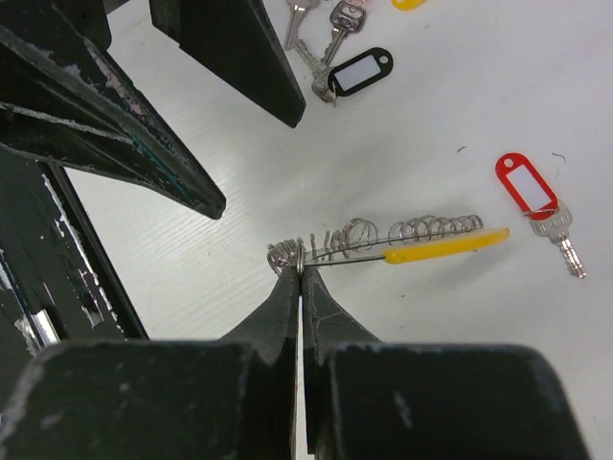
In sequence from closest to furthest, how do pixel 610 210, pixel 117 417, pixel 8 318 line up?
pixel 117 417 → pixel 610 210 → pixel 8 318

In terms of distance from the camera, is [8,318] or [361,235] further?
[8,318]

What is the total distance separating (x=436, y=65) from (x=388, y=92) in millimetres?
37

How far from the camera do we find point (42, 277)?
0.278 metres

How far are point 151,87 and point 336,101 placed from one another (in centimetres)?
13.9

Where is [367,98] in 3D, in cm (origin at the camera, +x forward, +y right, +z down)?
(25.7, 4.2, -9.2)

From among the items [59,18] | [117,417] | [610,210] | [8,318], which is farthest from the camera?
[8,318]

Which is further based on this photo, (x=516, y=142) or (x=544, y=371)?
(x=516, y=142)

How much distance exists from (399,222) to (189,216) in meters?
0.148

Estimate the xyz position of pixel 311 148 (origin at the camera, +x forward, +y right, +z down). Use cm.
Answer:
(26.1, 0.4, -5.8)

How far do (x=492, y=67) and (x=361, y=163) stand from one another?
108 mm

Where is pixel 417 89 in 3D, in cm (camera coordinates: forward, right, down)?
(25.4, 7.6, -9.7)

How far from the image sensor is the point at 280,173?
262 millimetres

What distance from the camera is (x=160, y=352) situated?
0.112 feet

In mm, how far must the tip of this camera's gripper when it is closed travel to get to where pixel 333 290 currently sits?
109

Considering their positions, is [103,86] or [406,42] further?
[406,42]

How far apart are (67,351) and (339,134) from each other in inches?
9.51

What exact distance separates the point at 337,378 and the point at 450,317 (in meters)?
0.233

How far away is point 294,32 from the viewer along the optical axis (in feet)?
0.867

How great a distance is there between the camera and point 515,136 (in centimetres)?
24.5

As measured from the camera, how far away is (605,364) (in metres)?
0.232

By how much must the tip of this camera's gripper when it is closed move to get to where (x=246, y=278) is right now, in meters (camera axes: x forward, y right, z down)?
(0.112, -0.040, 0.016)

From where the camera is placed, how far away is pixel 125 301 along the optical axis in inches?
10.70

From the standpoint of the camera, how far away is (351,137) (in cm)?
25.8

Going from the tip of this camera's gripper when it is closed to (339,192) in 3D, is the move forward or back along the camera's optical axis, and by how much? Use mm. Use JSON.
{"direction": "forward", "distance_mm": 107}

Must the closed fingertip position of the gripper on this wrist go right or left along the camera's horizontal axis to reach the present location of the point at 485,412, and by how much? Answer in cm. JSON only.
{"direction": "right", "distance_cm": 1.7}

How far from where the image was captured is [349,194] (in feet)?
0.840
